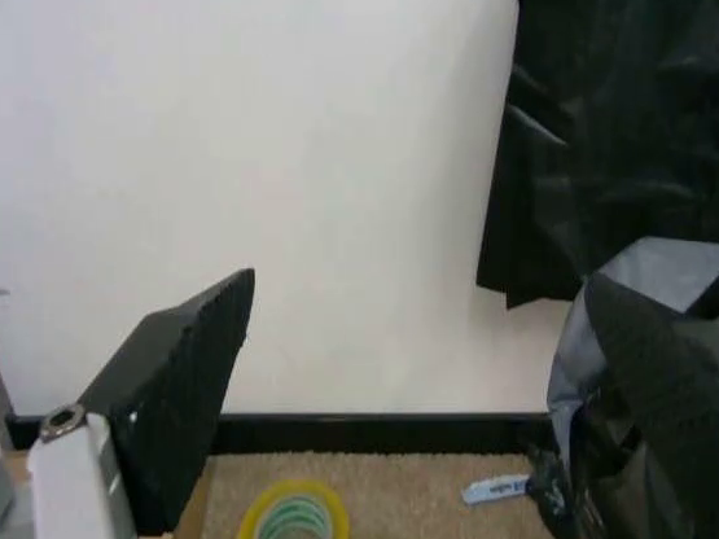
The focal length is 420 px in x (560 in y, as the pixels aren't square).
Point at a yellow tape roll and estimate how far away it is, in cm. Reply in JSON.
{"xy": [296, 496], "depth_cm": 50.3}
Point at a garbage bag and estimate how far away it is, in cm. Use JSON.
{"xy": [649, 121], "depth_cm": 40.5}
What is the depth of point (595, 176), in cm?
42.4
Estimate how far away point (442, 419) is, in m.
0.599
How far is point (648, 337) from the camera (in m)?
0.095
